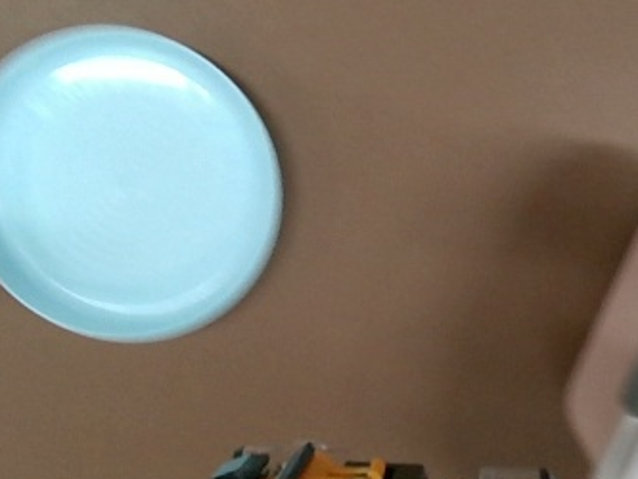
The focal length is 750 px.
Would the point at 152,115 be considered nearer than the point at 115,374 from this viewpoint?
Yes

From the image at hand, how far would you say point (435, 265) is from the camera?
48.7 cm

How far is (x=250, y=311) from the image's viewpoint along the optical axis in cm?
49.6

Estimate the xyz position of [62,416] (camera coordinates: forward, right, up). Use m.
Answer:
(0.510, -0.166, -0.117)

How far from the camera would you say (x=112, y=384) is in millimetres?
506

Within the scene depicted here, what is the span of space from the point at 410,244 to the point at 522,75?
0.130m

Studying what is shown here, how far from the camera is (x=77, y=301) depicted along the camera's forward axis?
0.488m

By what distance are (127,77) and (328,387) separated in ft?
0.762

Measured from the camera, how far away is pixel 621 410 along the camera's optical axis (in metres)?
0.349

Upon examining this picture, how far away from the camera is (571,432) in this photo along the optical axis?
50.4 centimetres

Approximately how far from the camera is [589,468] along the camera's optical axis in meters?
0.507

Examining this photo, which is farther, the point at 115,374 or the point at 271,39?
the point at 115,374

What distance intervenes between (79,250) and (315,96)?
0.174 m

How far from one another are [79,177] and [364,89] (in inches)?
7.17

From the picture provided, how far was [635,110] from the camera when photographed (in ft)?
1.530

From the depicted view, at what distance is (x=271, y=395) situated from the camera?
50.4 centimetres

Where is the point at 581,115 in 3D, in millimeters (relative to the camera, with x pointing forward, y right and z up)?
(468, 171, 81)

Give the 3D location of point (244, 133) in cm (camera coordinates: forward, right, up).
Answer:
(46.6, -4.4, 6.4)

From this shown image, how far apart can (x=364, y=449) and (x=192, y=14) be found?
11.90 inches

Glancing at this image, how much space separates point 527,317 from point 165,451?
0.854 ft
